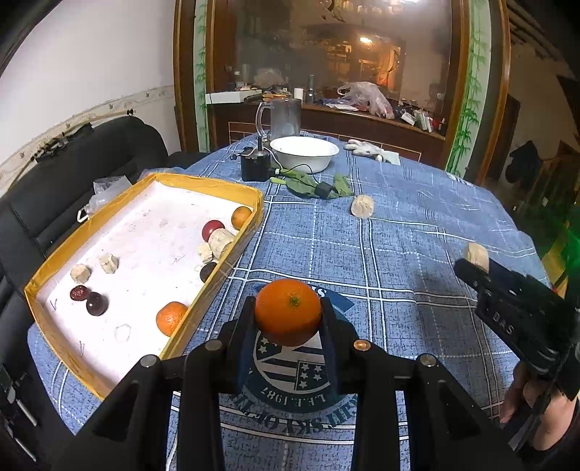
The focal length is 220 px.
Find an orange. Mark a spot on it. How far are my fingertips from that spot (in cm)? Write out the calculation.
Where the fingertips would meet: at (287, 303), depth ~ 13.1 cm
Orange: at (289, 309), depth ~ 9.7 cm
Forward = object depth - fingertip depth = 9.7 - 13.1 = -3.4 cm
Right of the fingertips ~ 0.1 cm
Down from the fingertips ~ -0.6 cm
Straight-line distance = sqrt(forward**2 + right**2 + down**2) = sqrt((-3.4)**2 + 0.1**2 + (-0.6)**2) = 3.5 cm
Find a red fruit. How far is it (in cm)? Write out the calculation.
Position in the image: (212, 224)
Edges: (201, 236), (220, 221)
Size in the image = sqrt((220 - 201)**2 + (236 - 221)**2) = 24 px
Physical size ~ 3.0 cm
Distance = focal length * physical size / size in the image = 220 * 3.0 / 24 = 27.5 cm
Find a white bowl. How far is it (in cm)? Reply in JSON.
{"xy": [309, 159], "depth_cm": 41.6}
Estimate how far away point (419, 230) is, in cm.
33.2
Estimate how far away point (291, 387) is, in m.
0.16
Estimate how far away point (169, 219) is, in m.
0.31
